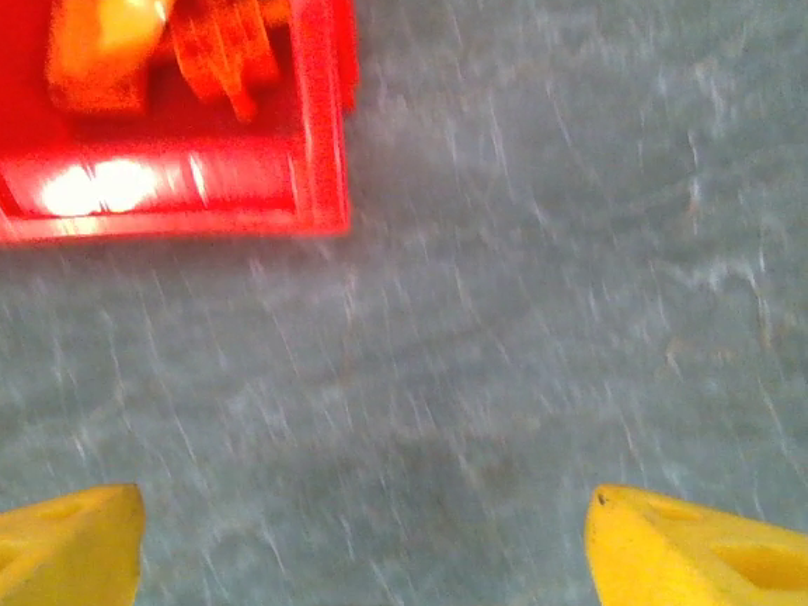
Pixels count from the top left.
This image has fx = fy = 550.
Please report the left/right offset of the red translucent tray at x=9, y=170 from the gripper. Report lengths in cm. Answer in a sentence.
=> Taken left-right from the claw, the red translucent tray is located 10.5 cm left.
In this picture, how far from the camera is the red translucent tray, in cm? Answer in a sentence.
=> The camera sees the red translucent tray at a depth of 16.0 cm.
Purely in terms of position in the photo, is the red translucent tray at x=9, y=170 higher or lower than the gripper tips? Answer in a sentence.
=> In the photo, the red translucent tray at x=9, y=170 appears higher than the gripper tips.
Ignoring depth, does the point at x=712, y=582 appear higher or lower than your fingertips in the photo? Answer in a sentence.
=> In the photo, the point at x=712, y=582 appears lower than the fingertips.
